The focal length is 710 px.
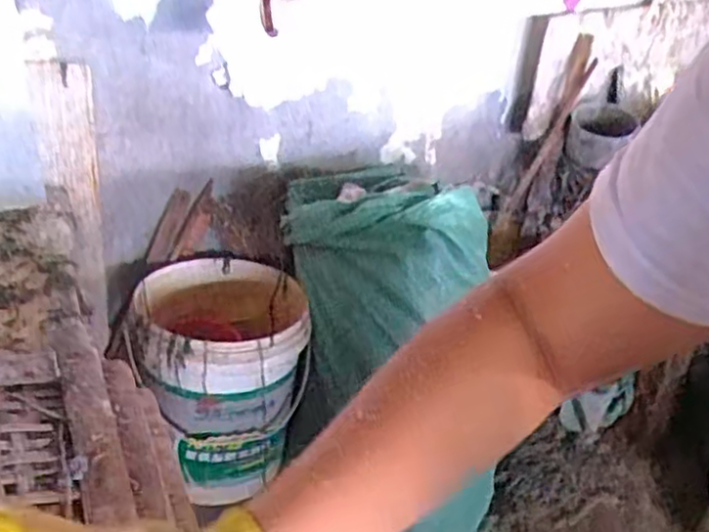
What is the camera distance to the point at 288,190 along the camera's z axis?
142.7 cm

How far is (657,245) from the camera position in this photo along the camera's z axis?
272 millimetres

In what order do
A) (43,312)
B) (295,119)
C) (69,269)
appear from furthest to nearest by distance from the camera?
(295,119) → (69,269) → (43,312)

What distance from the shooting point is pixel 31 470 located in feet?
1.693

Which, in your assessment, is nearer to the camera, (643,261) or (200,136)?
(643,261)

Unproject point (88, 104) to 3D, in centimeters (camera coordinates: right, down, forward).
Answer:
(-44.6, -27.1, 119.4)

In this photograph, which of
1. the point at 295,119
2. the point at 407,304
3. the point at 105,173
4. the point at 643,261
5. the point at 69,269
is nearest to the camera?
the point at 643,261

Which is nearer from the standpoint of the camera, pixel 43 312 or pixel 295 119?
pixel 43 312

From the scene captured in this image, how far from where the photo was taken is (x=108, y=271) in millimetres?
1386

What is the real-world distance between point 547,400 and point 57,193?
106.3cm

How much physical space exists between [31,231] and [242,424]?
0.457 meters

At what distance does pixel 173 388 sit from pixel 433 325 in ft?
2.815

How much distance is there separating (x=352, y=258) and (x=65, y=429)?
25.16 inches

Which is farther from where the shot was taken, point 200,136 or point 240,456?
point 200,136

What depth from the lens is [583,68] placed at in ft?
5.298

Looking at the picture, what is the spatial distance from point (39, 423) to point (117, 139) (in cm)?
81.4

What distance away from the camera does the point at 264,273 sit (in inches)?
56.15

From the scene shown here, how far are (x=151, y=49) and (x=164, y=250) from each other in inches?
14.94

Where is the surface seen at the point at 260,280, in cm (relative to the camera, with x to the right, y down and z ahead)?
(-18.7, 2.8, 142.0)

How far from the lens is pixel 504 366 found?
34.3 centimetres

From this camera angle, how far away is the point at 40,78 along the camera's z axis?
45.05 inches

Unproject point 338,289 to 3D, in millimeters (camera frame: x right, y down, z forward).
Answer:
(-26, 39, 1170)

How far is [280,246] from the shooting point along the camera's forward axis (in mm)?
1420
